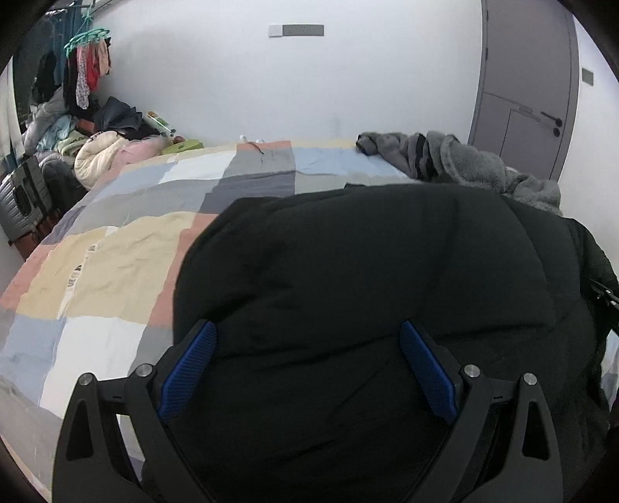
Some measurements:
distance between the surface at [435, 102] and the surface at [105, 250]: 194.7 centimetres
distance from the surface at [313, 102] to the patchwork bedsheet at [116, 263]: 147.4 centimetres
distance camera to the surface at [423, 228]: 12.0 centimetres
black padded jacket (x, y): [368, 294]
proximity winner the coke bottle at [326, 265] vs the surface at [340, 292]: not in frame
